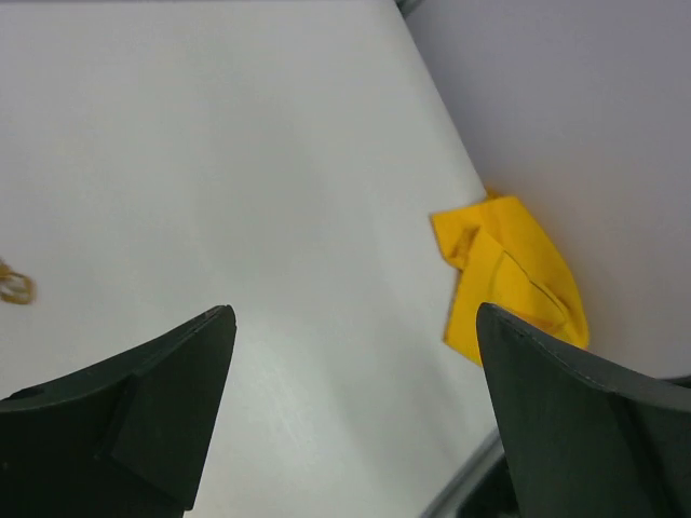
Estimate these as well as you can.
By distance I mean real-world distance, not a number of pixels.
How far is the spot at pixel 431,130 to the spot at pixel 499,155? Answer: approx. 5.9 inches
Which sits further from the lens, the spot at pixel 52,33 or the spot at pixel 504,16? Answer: the spot at pixel 504,16
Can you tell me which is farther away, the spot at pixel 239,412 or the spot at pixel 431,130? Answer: the spot at pixel 431,130
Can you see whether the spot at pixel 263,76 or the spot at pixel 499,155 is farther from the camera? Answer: the spot at pixel 499,155
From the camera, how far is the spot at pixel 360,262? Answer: approx. 22.2 inches
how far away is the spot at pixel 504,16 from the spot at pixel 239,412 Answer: approx. 27.4 inches
